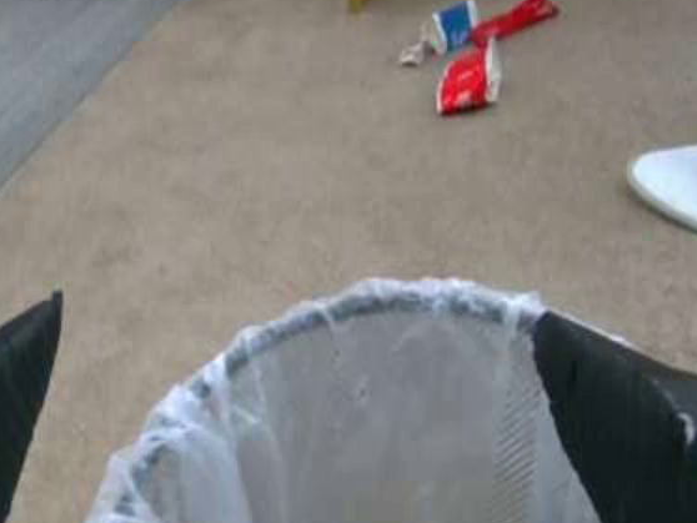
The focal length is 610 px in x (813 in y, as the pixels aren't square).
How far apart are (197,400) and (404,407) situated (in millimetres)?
109

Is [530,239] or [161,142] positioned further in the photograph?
[161,142]

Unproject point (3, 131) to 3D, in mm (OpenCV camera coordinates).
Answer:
(-736, -213, 1229)

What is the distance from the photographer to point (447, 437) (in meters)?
0.311

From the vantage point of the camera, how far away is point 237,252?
0.845 m

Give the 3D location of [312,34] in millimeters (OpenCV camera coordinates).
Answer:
(-88, -398, 1478)

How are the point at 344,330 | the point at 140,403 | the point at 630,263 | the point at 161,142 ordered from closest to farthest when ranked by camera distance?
the point at 344,330 < the point at 140,403 < the point at 630,263 < the point at 161,142

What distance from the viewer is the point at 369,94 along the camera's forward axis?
3.961 feet

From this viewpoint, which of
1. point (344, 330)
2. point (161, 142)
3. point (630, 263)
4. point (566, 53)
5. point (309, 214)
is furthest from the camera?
point (566, 53)

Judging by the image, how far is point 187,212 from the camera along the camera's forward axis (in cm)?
92.6

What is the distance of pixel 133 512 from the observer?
216 mm

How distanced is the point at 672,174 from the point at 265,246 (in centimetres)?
53.2

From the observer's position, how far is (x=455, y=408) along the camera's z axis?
0.307m

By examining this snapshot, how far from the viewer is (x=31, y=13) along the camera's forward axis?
1.897m

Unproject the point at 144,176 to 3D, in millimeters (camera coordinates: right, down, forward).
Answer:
(-352, -111, 1027)

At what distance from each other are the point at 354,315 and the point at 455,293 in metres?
0.048

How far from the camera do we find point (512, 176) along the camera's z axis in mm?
947

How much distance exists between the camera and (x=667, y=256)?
2.595 feet

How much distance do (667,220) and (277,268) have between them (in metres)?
0.495

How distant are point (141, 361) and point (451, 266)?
394 millimetres

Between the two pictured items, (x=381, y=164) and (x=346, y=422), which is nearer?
(x=346, y=422)

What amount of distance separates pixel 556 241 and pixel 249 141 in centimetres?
53.2

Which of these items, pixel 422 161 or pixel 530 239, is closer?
pixel 530 239
